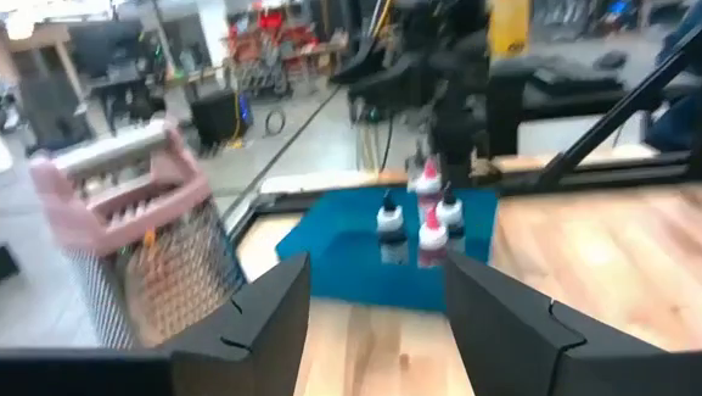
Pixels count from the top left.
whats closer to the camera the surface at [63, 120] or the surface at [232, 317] It's the surface at [232, 317].
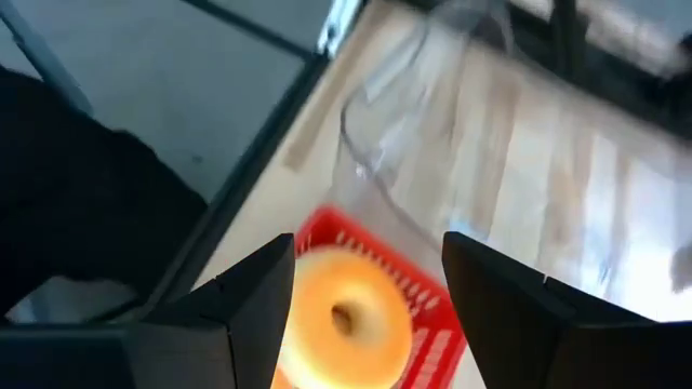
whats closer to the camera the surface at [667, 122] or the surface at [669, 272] It's the surface at [669, 272].
